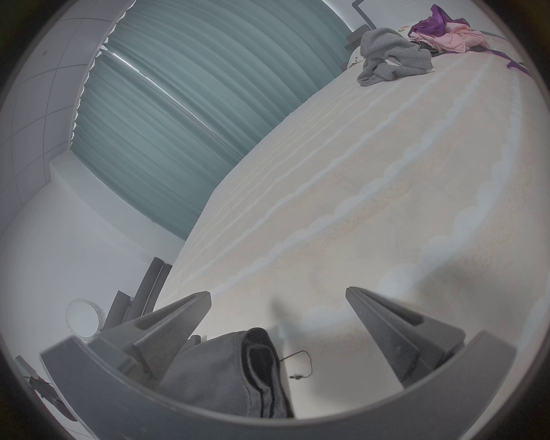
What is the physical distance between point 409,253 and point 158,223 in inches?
101.76

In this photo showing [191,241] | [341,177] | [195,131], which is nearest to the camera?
[341,177]

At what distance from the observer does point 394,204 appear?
0.090m

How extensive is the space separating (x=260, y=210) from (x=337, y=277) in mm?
180

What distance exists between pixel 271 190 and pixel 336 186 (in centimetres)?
13.9

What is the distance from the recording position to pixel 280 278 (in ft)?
0.428

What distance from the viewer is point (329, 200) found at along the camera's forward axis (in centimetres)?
14.5

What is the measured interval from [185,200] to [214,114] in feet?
3.540

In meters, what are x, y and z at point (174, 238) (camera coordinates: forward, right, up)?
(2.005, -1.539, -0.277)

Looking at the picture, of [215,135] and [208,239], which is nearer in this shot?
[208,239]

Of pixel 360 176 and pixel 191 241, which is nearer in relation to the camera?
pixel 360 176

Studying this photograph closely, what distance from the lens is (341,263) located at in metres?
0.098

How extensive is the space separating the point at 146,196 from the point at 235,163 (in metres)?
1.346

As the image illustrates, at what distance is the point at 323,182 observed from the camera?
6.64 inches

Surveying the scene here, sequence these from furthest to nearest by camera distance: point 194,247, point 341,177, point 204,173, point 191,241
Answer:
point 204,173 > point 191,241 > point 194,247 > point 341,177

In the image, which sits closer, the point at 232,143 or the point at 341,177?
the point at 341,177

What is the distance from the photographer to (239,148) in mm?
1362

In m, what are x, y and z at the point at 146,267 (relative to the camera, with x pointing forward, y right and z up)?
(1.603, -1.779, -0.646)

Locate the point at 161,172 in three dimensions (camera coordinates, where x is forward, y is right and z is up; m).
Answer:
(1.434, -1.319, 0.562)

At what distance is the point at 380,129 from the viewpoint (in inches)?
5.68

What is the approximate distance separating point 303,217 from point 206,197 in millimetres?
1772

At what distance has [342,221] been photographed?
0.387 ft

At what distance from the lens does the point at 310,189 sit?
18.2 cm
